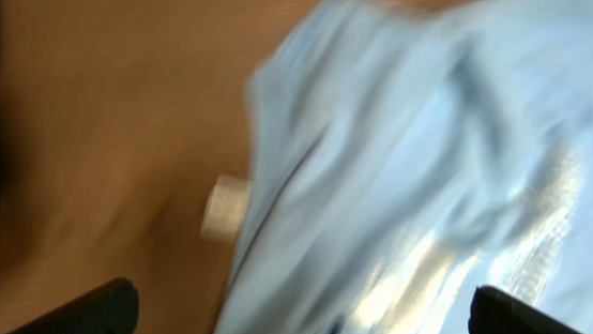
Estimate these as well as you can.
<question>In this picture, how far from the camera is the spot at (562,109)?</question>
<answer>23 centimetres.</answer>
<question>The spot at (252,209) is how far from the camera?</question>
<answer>22 centimetres.</answer>
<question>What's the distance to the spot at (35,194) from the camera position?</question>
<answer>22 centimetres.</answer>
